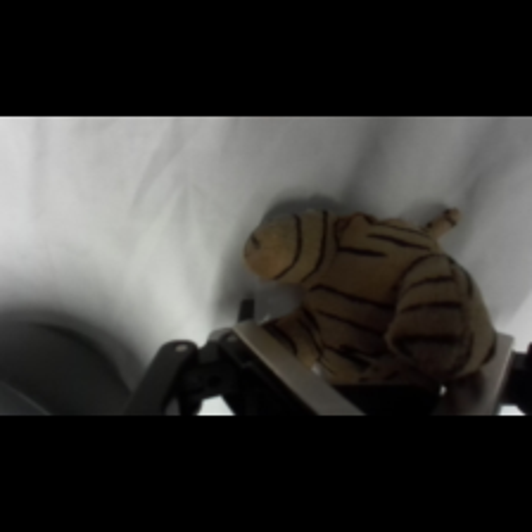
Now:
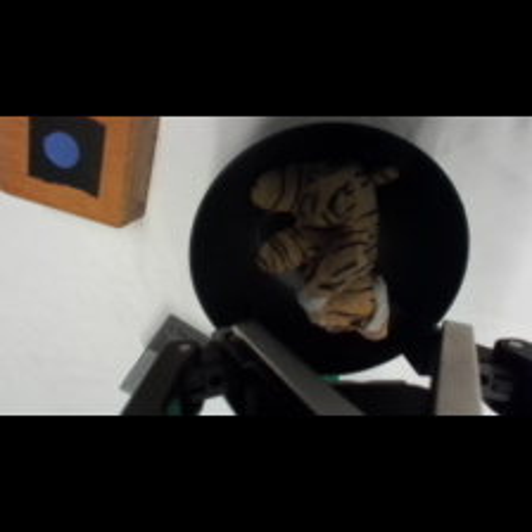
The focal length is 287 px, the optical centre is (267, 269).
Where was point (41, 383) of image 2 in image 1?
out of view
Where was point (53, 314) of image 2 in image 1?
out of view
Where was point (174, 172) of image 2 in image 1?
out of view
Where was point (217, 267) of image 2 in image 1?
out of view
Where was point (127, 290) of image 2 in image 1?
out of view
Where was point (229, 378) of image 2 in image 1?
on the gripper
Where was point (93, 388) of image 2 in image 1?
out of view
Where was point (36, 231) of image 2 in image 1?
out of view
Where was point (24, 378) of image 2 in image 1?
out of view
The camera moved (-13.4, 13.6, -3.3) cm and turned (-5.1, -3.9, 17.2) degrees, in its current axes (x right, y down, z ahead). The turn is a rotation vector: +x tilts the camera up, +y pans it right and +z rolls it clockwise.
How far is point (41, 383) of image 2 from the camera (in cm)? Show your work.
In image 1: out of view, so can't triangulate
Depth: about 32.4 cm
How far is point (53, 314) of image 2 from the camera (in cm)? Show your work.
In image 1: out of view, so can't triangulate
Depth: about 28.7 cm
